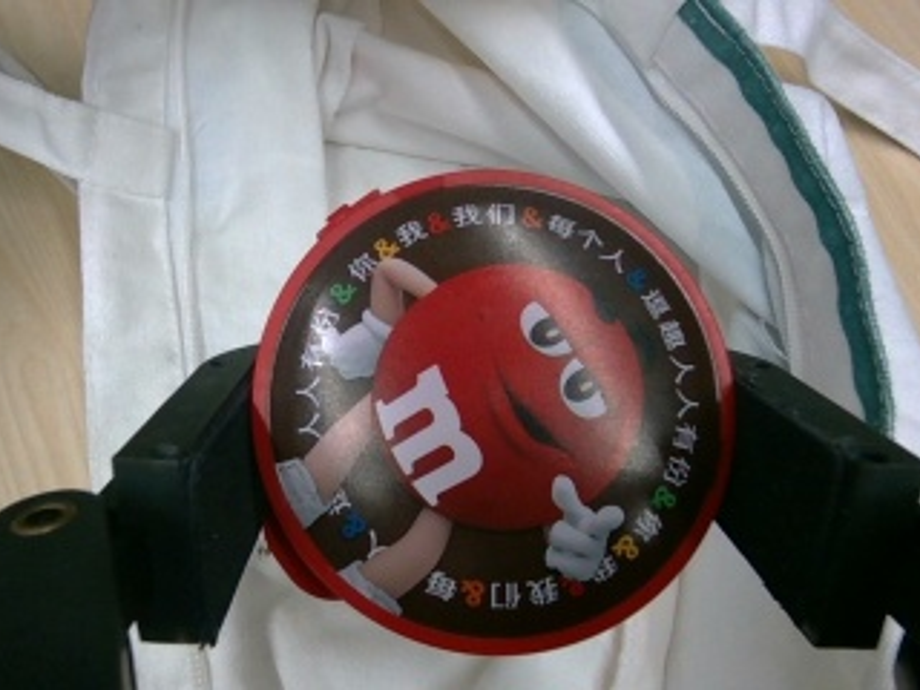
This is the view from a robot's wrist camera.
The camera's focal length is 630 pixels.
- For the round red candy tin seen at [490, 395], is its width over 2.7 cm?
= Yes.
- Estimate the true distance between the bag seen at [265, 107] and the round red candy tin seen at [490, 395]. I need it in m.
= 0.181
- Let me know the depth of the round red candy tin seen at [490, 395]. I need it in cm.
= 7.8
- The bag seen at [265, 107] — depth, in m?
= 0.221
